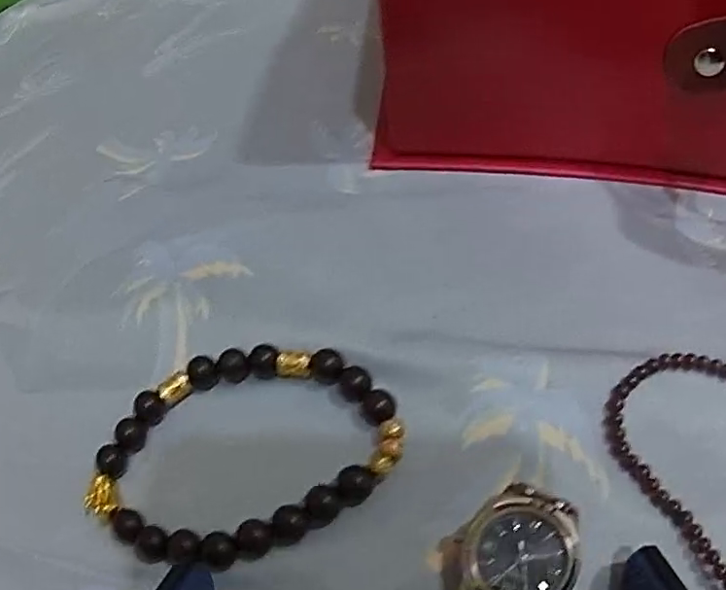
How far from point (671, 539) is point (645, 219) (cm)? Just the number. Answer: 10.1
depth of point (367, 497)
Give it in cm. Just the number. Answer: 12.3
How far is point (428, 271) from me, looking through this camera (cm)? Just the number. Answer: 16.2
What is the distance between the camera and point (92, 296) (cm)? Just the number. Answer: 16.9
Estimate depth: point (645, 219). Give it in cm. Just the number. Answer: 17.0
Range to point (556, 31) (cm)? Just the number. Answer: 15.0
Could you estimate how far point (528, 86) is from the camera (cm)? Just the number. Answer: 16.6
